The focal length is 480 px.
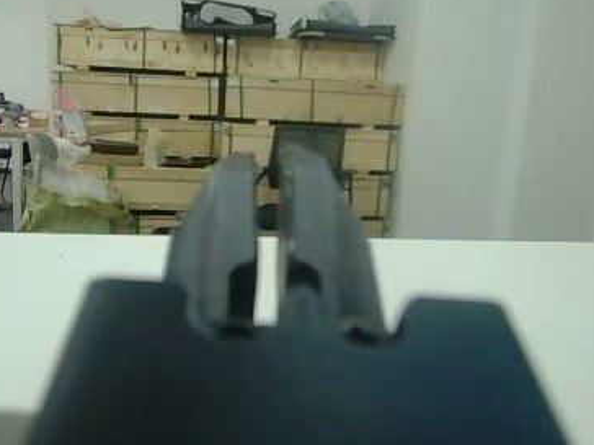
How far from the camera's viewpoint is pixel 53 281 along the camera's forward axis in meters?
0.504

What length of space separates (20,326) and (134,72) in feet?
8.529

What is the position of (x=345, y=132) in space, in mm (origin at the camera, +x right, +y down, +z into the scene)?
(264, -496, 2654)

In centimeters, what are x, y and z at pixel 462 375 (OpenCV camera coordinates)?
(1.9, 1.8, 5.8)

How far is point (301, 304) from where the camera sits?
0.070 metres

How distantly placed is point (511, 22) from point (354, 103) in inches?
35.44

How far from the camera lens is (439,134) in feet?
8.747

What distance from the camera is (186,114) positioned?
2.785 meters

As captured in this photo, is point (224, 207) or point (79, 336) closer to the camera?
point (79, 336)

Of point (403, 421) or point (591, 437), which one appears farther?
point (591, 437)

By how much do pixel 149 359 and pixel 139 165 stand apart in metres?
2.833

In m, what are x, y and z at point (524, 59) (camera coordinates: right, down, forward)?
(1.194, -0.861, 2.583)

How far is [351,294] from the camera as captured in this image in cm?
7.6

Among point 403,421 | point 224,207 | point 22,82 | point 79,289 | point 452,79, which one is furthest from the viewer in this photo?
point 22,82

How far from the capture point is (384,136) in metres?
2.724

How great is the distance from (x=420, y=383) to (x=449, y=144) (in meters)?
2.781

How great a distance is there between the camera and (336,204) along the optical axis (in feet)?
0.299

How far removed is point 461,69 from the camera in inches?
101.76

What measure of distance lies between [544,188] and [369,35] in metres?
1.274

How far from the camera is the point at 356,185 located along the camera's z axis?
276.8 cm

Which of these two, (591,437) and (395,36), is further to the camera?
(395,36)

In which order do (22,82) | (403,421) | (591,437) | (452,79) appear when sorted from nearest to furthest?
(403,421), (591,437), (452,79), (22,82)

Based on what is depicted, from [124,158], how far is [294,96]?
1049 mm
